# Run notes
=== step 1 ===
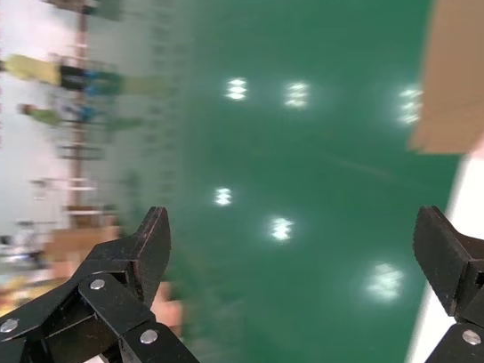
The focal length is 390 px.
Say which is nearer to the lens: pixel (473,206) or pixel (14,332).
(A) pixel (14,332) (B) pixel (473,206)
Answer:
A
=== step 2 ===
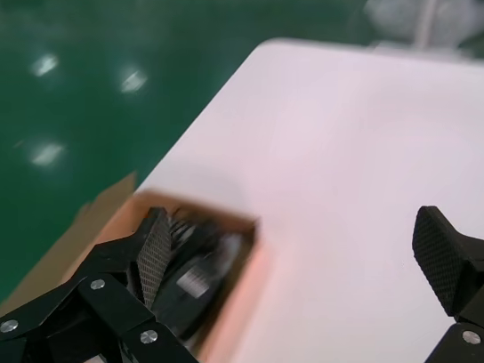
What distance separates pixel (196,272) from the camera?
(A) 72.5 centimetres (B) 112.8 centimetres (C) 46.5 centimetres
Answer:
C
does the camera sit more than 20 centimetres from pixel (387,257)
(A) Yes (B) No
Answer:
A
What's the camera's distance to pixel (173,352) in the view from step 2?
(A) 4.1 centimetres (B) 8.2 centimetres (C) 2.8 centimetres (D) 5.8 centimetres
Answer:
B
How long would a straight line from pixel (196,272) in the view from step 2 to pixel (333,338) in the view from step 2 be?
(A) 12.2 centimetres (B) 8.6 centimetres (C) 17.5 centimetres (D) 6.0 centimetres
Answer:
C
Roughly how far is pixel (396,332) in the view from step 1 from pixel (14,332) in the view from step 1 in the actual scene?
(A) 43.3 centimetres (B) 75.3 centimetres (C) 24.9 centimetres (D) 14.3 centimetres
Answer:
A
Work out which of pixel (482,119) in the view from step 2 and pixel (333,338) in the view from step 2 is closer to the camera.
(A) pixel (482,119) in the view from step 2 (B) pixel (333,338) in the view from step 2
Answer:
B
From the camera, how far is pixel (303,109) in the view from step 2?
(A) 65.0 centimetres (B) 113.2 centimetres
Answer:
A
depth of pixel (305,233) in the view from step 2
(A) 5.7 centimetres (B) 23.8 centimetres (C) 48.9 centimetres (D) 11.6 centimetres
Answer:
C
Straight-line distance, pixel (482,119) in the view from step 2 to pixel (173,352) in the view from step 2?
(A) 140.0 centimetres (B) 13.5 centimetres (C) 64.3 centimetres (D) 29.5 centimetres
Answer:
C
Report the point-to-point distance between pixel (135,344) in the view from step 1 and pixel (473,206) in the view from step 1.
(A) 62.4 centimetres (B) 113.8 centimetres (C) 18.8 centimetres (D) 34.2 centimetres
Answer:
D
